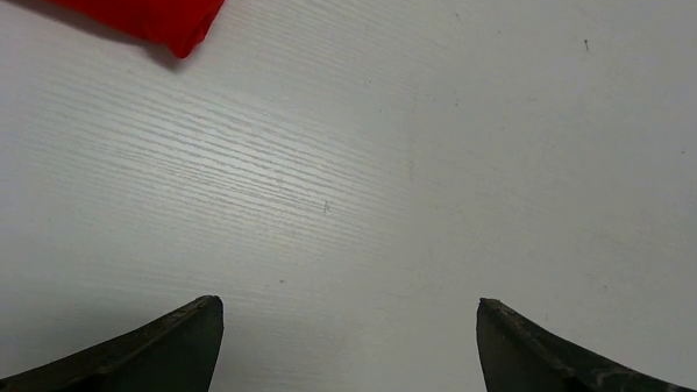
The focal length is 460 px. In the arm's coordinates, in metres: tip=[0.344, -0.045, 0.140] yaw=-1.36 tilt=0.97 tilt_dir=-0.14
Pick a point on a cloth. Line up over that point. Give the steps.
Cloth: at (169, 8)
Where the gripper would land: (257, 285)
Error right in the image ≈ -0.051 m
Error up in the image ≈ 0.131 m
Image right, in the arm's axes = (cos(yaw), sin(yaw)) = (cos(-1.36), sin(-1.36)) = (0.209, -0.978)
Image up, in the arm's axes = (-sin(yaw), cos(yaw)) = (0.978, 0.209)
Move = error right × image right + error up × image up = -0.051 × (0.209, -0.978) + 0.131 × (0.978, 0.209) = (0.117, 0.077) m
Goal = tip + move = (0.344, -0.045) + (0.117, 0.077) = (0.461, 0.032) m
Length of the move = √(0.117² + 0.077²) = 0.140 m
Already lined up (within 0.02 m)? 0.140 ≥ 0.02, so no
